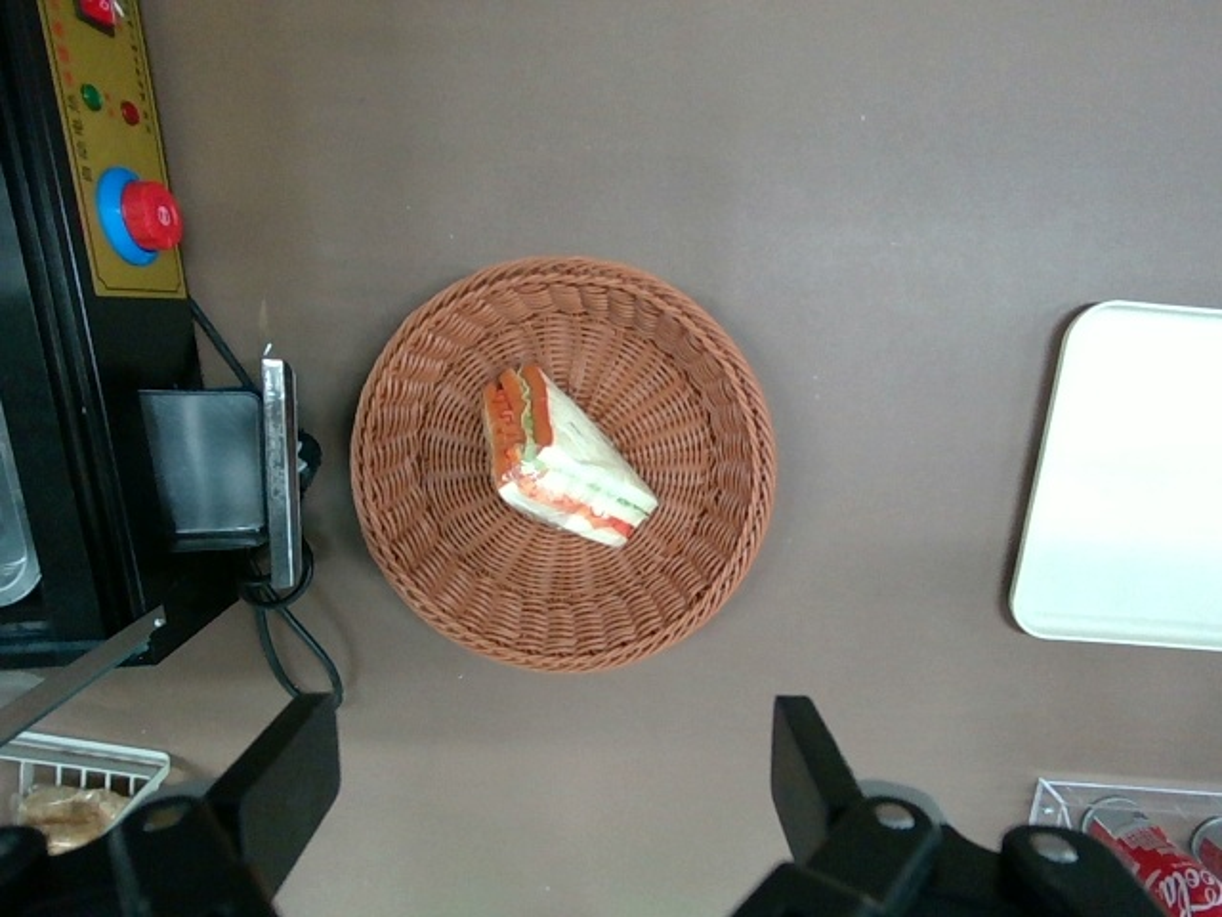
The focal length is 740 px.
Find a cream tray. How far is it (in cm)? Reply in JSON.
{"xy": [1137, 480], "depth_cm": 57.2}
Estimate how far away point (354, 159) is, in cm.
52.0
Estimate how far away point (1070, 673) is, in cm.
60.6
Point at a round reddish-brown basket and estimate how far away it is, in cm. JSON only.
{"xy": [707, 554], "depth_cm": 54.2}
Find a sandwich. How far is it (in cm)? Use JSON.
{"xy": [568, 465], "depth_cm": 43.9}
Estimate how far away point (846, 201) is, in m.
0.529
